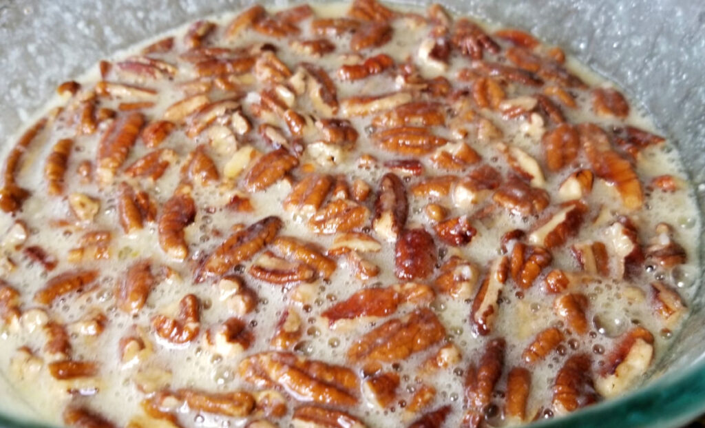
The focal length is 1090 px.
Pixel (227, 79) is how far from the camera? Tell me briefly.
About 31.6cm from the camera.
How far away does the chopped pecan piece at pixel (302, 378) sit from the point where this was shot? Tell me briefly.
24.5cm, roughly.
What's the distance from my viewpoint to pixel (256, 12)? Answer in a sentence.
The depth is 34.1cm.
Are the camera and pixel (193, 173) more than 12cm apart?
Yes
